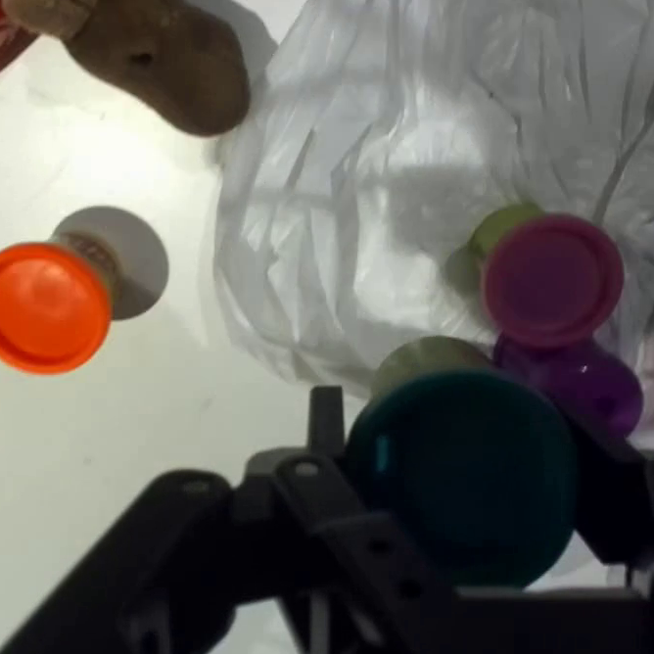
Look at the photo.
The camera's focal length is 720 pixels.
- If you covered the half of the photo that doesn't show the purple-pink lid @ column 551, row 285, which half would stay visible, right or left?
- right
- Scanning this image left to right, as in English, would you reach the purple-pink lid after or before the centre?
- after
